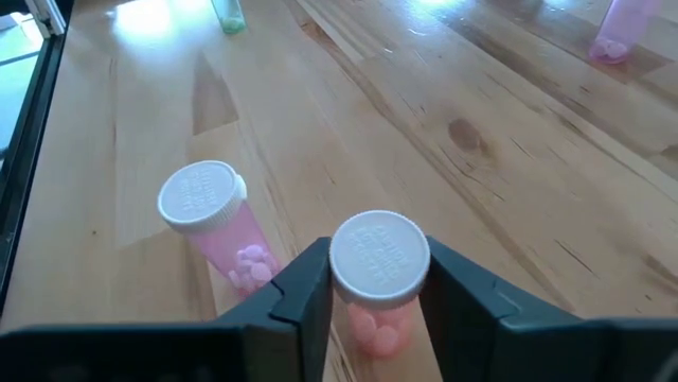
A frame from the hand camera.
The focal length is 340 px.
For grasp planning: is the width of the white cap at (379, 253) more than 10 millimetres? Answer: Yes
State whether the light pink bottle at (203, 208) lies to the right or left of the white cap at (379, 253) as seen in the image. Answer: Left
